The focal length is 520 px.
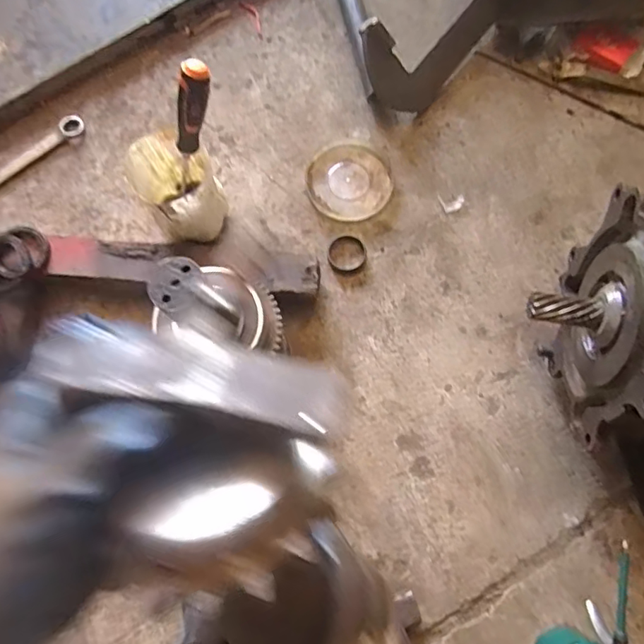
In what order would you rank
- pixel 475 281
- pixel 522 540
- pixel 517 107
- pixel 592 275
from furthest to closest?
pixel 517 107 > pixel 475 281 > pixel 522 540 > pixel 592 275

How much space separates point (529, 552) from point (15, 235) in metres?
0.70

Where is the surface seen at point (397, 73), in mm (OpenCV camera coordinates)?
(102, -333, 695)

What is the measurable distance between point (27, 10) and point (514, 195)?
736 millimetres

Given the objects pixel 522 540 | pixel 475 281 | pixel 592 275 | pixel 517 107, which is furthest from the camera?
pixel 517 107

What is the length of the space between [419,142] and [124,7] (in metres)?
0.47

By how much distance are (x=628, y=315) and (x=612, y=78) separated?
0.44 meters

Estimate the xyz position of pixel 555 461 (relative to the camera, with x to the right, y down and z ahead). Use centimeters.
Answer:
(26.8, 16.0, 59.4)

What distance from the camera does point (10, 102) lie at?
728 mm

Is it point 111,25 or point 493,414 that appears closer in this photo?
point 493,414

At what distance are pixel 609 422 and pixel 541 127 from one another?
1.476 ft

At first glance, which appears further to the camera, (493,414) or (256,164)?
(256,164)

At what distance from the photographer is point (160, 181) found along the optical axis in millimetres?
642

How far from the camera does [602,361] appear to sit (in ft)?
1.60

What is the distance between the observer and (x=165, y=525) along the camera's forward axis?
17.9 centimetres

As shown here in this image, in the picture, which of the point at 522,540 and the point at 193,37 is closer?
the point at 522,540

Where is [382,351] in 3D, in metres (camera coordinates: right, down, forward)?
(0.074, 0.036, 0.637)

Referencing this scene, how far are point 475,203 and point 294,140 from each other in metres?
0.26

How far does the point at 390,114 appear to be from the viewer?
717mm

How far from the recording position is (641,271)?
17.35 inches

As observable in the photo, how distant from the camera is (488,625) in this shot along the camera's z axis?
1.806ft

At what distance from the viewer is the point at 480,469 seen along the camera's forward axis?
59.4cm

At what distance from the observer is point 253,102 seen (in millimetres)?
734
